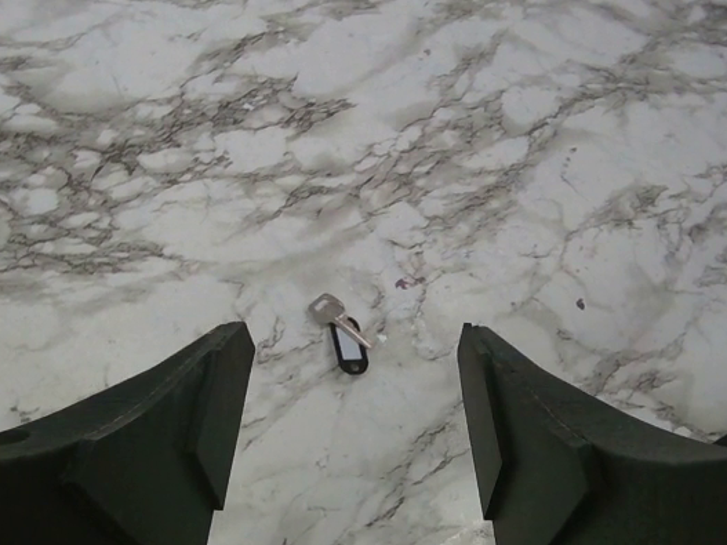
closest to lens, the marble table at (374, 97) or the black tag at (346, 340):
The black tag.
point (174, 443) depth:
0.10m.
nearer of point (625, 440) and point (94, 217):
Point (625, 440).
